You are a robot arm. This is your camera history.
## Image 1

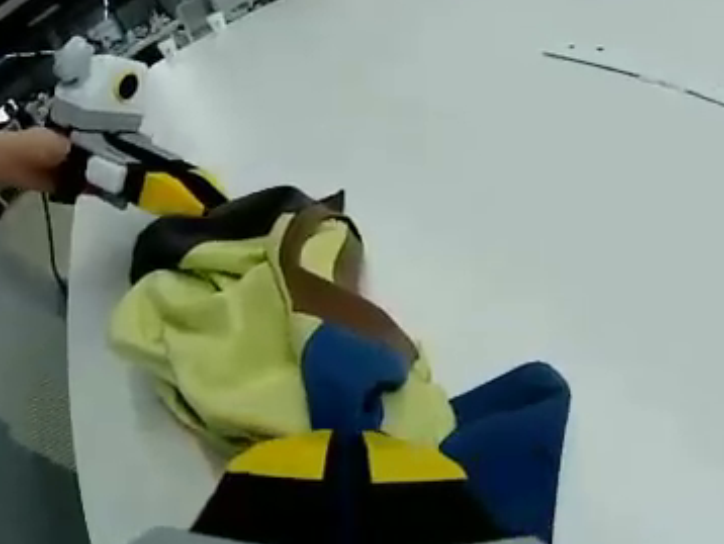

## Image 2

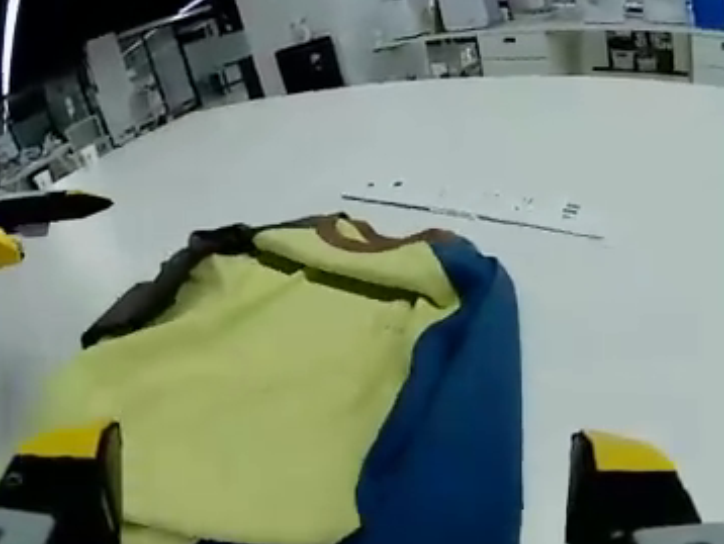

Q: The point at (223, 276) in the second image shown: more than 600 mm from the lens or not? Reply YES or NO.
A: NO
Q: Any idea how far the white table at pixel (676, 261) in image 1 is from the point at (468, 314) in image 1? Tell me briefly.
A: roughly 123 mm
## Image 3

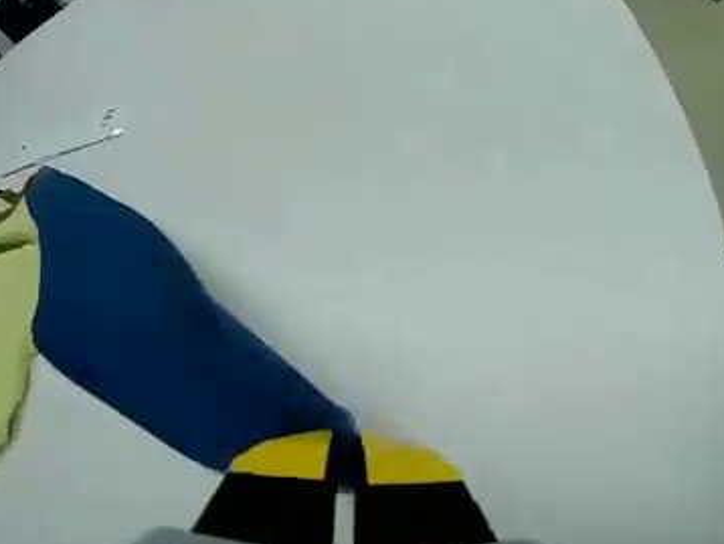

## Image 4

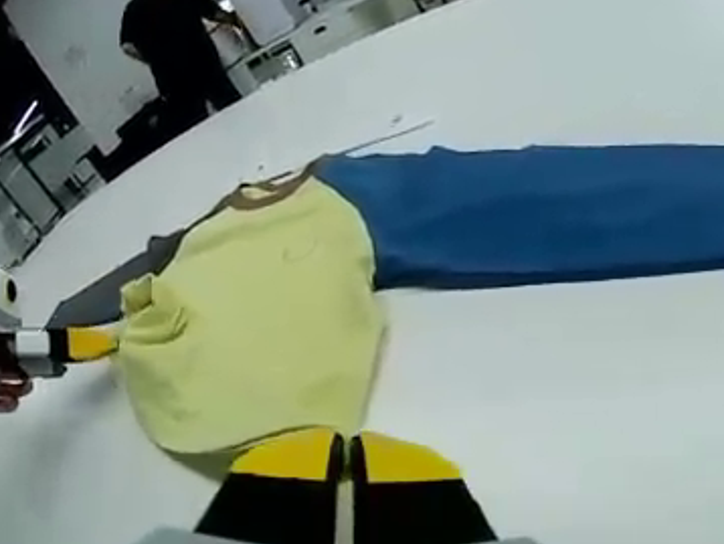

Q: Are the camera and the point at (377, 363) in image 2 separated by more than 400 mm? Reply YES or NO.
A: NO
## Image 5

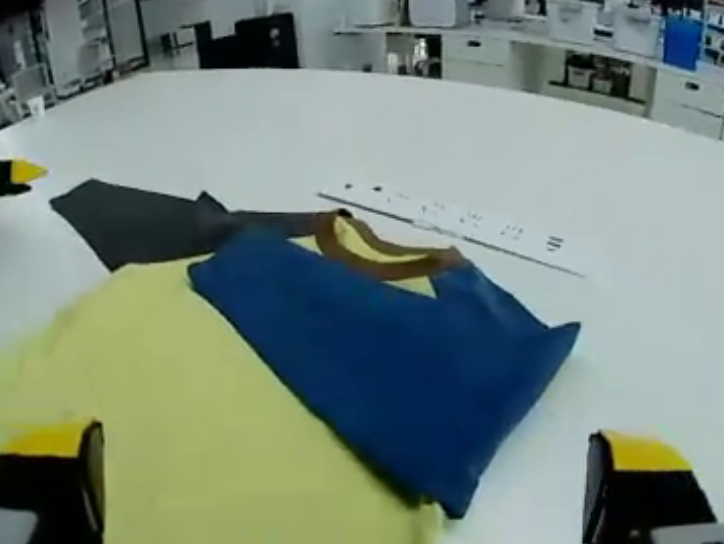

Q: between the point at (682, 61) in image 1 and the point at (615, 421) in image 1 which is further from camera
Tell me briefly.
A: The point at (682, 61) in image 1 is further away.
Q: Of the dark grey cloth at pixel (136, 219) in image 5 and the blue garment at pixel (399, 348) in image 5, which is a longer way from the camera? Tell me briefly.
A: The dark grey cloth is farther.
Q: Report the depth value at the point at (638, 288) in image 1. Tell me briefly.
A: 188 mm, roughly.
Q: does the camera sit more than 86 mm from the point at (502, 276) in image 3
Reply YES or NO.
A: YES
